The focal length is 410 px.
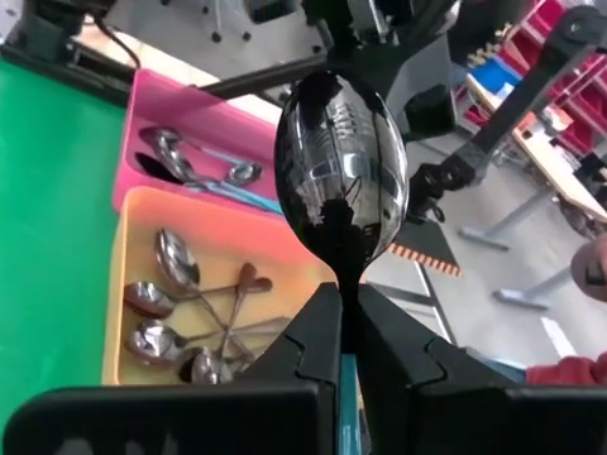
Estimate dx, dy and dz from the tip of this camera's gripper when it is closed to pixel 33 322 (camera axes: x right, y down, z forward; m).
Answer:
(-0.208, 0.050, 0.189)

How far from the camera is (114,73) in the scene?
506mm

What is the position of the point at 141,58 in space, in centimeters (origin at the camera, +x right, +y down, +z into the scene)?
(-23.3, -24.3, 59.1)

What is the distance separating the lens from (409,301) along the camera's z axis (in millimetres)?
2046

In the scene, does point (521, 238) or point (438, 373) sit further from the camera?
point (521, 238)

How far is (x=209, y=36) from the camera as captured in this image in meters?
2.556

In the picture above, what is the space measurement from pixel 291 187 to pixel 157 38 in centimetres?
245.3

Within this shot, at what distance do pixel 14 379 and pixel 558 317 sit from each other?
3.380 meters

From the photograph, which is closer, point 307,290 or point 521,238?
point 307,290

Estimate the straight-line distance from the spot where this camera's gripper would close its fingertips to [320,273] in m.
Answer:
0.392

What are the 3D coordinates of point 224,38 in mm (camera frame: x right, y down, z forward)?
(-511, -1223, 2657)

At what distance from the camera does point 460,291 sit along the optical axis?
241.7cm

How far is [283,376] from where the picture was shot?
6.0 centimetres

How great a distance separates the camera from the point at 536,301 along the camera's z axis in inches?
112.53

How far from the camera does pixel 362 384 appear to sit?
89 millimetres

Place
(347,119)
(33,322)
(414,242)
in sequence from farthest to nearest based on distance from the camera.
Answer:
(414,242) > (33,322) > (347,119)

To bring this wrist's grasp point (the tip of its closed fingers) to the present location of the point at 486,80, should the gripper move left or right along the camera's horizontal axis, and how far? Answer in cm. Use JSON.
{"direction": "right", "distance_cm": 147.9}

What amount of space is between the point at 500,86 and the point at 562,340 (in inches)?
78.50

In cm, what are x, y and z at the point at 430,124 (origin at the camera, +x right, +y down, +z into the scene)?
(6.8, -5.5, 21.9)

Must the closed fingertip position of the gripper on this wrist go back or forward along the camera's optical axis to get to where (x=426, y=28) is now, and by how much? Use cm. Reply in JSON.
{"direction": "forward", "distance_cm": 6.5}

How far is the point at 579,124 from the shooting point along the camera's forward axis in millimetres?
4608

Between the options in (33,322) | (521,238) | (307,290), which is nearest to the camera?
(33,322)

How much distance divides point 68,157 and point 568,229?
17.471ft

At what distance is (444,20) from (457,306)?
7.586ft

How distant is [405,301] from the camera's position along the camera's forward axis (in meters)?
2.025

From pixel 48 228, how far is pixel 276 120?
0.446 metres

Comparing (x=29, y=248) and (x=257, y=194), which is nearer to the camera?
(x=29, y=248)
